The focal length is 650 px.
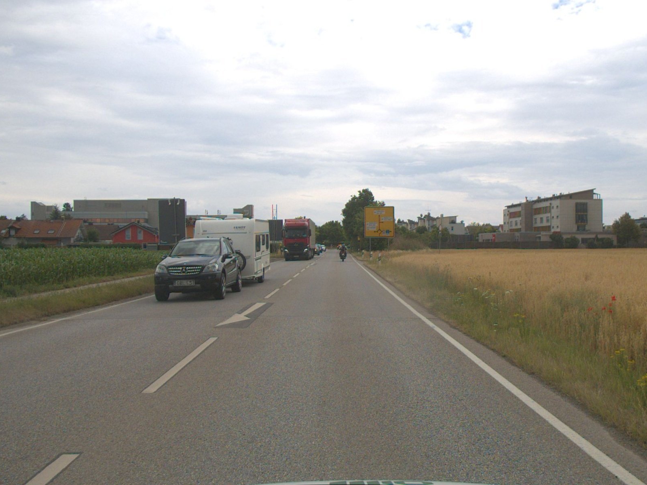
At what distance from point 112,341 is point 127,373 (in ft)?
9.84

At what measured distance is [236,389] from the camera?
6.75 m

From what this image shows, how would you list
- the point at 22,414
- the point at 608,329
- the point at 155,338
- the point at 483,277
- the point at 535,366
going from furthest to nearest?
1. the point at 483,277
2. the point at 155,338
3. the point at 608,329
4. the point at 535,366
5. the point at 22,414

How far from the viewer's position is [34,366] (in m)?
8.50

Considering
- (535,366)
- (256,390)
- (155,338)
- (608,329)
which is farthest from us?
(155,338)

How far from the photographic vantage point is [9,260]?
94.4ft

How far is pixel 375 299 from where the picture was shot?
1835cm

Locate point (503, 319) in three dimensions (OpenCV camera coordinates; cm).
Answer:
(327, 134, 1175)

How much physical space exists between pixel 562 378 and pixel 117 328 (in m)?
7.97

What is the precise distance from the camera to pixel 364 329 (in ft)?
38.2

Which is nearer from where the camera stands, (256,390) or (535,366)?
(256,390)

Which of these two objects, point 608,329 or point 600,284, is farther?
point 600,284

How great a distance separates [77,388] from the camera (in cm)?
699

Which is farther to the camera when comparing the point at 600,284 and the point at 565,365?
the point at 600,284

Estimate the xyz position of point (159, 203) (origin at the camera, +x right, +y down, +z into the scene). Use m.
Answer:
(-7.62, -1.74, 30.57)

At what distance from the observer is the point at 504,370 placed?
7984 mm

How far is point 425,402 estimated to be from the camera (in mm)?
6337

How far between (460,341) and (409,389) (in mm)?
3632

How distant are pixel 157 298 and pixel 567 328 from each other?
13019 millimetres

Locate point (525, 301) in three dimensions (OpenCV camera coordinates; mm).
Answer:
(4198, 1178, 13446)

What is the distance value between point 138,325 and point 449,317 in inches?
245

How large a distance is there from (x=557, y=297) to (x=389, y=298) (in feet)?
25.2

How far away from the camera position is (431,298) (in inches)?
690
